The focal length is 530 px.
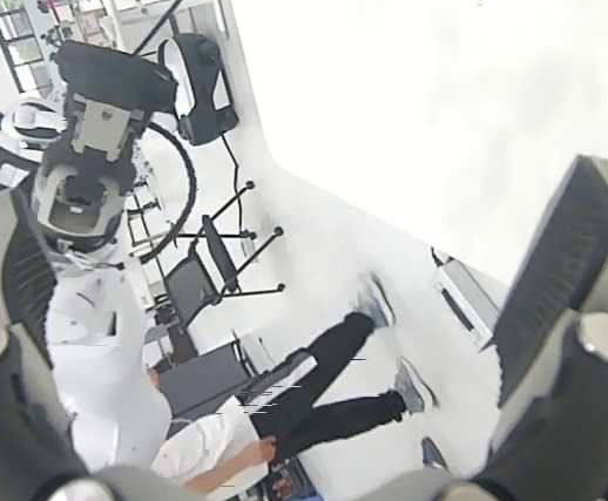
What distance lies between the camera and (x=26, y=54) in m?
5.522

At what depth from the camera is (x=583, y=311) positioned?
81 millimetres

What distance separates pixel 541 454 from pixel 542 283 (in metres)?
0.031

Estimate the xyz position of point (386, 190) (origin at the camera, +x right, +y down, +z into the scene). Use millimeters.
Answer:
(77, -63, 504)

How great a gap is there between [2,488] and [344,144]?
50.3 centimetres

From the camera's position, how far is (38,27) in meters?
5.395

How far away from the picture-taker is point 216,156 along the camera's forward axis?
12.217 feet

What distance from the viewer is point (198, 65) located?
2891 millimetres

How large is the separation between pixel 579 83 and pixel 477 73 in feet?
0.243

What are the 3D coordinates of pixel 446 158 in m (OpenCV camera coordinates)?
(0.108, -0.074, 0.401)

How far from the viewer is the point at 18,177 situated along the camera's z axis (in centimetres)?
34.0

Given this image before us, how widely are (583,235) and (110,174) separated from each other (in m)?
0.239

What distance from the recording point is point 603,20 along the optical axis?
244 millimetres

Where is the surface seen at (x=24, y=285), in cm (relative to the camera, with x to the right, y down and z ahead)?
(-5.4, 0.6, 10.0)

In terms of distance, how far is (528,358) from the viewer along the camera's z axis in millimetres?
87

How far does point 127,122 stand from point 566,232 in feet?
0.707

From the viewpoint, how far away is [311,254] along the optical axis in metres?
2.907

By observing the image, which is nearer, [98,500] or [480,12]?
[98,500]

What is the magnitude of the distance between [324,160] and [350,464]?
337.4 centimetres
